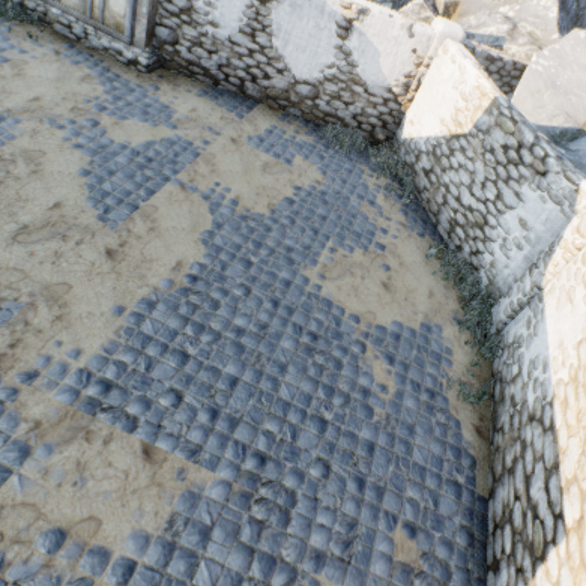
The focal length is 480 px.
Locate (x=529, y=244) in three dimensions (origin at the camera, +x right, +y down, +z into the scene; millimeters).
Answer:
(4197, -863, 7985)

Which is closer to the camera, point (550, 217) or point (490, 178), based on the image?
point (550, 217)

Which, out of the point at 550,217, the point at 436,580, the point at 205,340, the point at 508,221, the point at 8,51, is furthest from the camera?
the point at 8,51

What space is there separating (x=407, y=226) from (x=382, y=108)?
10.6ft

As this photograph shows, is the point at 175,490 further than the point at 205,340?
No

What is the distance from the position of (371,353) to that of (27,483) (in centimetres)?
446

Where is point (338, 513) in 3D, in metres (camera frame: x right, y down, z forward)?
(0.58, 2.53, 5.91)

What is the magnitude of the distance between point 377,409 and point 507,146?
210 inches

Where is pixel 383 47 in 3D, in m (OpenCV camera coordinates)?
(2.02, -5.47, 9.97)

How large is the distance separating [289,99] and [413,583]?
32.1 ft

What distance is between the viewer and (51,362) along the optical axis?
613 centimetres

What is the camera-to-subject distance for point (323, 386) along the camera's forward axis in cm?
692

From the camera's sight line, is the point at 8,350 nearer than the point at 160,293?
Yes

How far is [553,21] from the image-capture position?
1209cm

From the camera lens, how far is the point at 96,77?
32.9ft

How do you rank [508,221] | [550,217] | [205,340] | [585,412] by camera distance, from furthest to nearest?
[508,221], [550,217], [205,340], [585,412]

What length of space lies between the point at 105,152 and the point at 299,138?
13.7 feet

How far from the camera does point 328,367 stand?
7139 millimetres

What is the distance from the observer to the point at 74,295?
6.76 meters

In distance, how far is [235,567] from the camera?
5.32 m

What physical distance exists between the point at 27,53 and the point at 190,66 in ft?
10.2

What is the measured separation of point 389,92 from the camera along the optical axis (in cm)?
1071

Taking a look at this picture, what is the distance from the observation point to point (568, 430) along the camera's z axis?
5406 mm
